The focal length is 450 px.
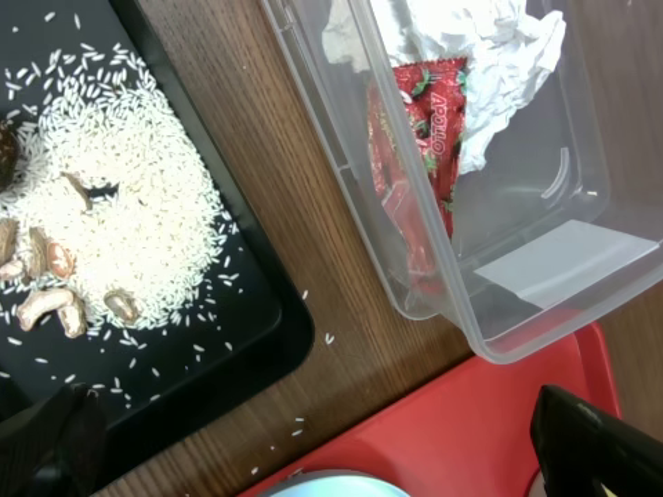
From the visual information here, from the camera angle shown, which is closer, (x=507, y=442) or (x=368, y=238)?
(x=368, y=238)

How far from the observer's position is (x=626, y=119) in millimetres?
302

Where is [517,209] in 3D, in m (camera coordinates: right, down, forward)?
(0.132, -0.028, 0.324)

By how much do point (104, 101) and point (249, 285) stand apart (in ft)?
0.421

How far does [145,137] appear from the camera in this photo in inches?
9.45

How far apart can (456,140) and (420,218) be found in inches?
3.44

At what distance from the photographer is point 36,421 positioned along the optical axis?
0.073 metres

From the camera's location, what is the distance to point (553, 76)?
31.2 centimetres

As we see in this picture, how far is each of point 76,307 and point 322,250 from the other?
0.145m

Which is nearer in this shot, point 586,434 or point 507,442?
point 586,434

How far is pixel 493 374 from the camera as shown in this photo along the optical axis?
35.0 cm

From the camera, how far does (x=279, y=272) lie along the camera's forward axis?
0.897 feet

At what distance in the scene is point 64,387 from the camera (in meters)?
0.250

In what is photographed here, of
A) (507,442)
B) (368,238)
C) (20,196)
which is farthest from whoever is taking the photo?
(507,442)

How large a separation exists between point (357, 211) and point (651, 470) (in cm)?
23.2

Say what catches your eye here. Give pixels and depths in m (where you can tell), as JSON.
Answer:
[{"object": "clear tub", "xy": [649, 207]}, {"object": "black tray", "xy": [221, 344], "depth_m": 0.275}, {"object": "red wrapper", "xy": [420, 152]}]

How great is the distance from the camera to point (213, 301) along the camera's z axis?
0.269m

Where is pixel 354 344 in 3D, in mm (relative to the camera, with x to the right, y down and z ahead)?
(15, 66, 307)
